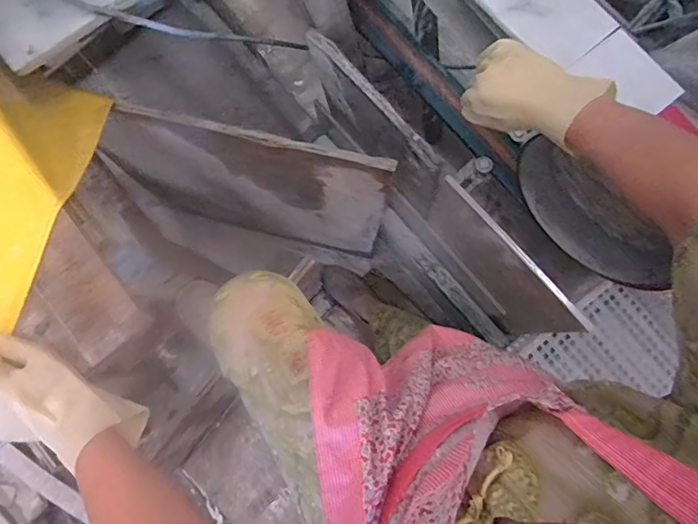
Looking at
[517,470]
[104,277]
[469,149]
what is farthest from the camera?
[469,149]

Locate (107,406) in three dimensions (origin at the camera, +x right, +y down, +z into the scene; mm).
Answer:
(-217, 130, 416)

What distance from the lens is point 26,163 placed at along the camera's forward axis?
1.626 feet

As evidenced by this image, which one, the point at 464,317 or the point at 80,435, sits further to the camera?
the point at 464,317

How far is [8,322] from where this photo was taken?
0.458 m

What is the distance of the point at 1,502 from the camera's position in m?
0.918

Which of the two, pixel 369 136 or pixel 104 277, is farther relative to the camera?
pixel 369 136

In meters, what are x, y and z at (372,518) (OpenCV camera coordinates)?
(0.021, 0.233, 0.423)

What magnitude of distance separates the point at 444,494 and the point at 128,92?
1.457 m

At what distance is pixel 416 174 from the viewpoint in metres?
0.798

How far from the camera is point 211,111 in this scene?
1.416 m

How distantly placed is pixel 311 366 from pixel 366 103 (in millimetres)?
463

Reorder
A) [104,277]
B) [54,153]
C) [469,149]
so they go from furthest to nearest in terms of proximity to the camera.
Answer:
[469,149] → [54,153] → [104,277]

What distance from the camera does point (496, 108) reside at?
50.6 cm

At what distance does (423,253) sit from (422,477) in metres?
0.723

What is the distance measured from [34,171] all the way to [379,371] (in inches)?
16.82

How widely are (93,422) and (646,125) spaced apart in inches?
21.12

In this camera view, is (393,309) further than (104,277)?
Yes

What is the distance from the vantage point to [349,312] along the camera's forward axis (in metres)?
1.232

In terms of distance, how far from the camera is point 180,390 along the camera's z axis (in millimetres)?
1181

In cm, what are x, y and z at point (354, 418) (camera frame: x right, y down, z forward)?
(0.5, 14.9, 44.3)

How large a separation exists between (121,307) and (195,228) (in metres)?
0.938

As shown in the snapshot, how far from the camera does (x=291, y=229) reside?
1200 millimetres
